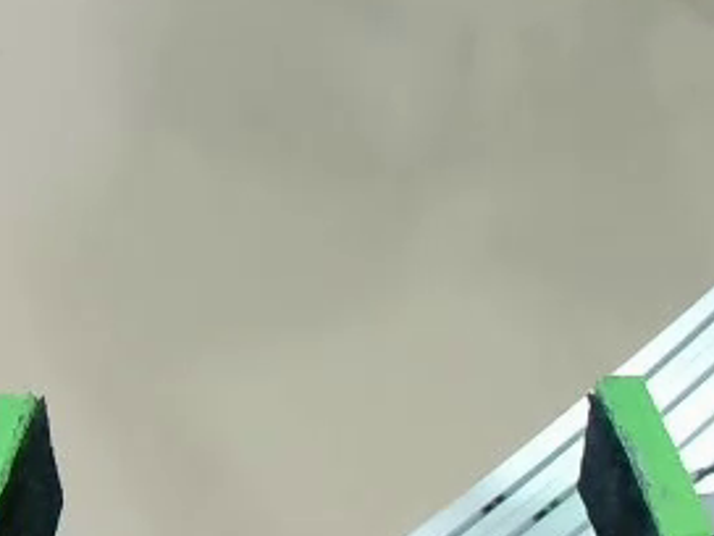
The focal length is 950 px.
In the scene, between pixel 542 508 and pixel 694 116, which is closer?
pixel 694 116

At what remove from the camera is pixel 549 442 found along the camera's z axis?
2.281 ft

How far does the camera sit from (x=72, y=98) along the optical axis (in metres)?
0.575

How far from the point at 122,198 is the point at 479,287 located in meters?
0.224

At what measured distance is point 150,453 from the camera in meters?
0.589

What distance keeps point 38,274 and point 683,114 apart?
0.411 metres

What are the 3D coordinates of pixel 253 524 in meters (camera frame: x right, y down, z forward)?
(-0.064, 0.162, 0.585)

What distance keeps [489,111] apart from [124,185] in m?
0.227

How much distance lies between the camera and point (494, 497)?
708 millimetres

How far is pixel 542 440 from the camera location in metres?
0.695

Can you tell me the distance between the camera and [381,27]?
549 mm

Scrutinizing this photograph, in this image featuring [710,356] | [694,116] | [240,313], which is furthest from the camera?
[710,356]

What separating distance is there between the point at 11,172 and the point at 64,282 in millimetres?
79

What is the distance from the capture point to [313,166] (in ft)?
1.841

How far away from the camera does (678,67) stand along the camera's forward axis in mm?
531

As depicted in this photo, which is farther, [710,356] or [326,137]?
[710,356]

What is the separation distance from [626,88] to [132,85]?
299 millimetres

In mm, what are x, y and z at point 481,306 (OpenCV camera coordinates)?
(73, 23, 557)

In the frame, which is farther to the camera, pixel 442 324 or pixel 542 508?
pixel 542 508

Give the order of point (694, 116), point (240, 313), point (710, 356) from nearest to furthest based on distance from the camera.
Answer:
point (694, 116), point (240, 313), point (710, 356)

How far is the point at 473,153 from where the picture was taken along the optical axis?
550 millimetres

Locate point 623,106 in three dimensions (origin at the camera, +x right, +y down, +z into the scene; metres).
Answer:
(0.157, -0.092, 0.537)

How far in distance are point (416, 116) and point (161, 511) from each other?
0.295 meters
